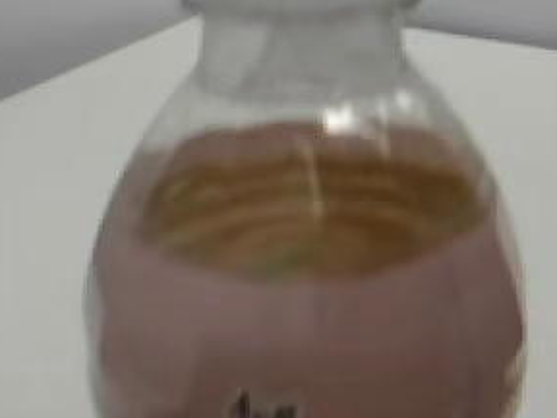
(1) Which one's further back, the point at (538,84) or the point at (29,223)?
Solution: point at (538,84)
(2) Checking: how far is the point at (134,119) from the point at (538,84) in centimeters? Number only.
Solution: 22.6
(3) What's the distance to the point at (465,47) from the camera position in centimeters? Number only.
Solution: 56.9
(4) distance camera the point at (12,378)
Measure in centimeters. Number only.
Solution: 28.8
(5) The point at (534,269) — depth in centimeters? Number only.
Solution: 35.5
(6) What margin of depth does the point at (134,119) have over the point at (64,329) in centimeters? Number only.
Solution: 15.0
